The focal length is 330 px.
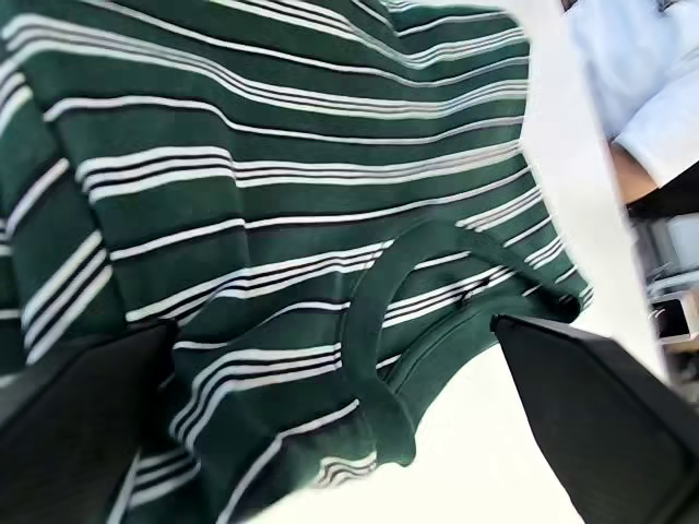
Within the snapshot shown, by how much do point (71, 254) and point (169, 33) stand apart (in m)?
0.083

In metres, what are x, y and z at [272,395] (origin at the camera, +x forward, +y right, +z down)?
(0.100, -0.023, 0.034)

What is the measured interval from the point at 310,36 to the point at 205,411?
15.9 cm

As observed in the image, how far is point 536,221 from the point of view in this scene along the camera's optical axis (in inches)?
8.91

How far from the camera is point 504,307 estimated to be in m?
0.190

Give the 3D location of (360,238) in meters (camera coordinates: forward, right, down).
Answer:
(0.146, 0.006, -0.020)

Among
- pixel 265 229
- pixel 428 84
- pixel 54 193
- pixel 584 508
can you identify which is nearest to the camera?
pixel 584 508

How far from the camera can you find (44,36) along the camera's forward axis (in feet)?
0.300

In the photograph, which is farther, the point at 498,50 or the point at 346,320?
the point at 498,50

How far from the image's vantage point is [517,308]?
19.4cm

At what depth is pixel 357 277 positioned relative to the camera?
14.0cm

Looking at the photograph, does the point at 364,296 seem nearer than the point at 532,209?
Yes

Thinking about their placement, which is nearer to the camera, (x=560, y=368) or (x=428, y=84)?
(x=560, y=368)

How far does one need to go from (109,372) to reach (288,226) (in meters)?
0.078

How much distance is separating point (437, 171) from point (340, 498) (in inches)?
6.51

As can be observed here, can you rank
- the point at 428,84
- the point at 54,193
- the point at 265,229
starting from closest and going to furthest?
the point at 54,193, the point at 265,229, the point at 428,84

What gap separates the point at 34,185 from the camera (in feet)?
0.286

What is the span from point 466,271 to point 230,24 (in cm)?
15.3

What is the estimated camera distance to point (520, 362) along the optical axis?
0.085 m

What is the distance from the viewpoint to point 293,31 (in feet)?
0.474

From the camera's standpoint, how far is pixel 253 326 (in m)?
0.106

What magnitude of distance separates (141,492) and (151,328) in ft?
0.131

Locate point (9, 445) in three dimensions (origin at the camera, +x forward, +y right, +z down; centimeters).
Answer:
(4.5, -4.7, 2.3)
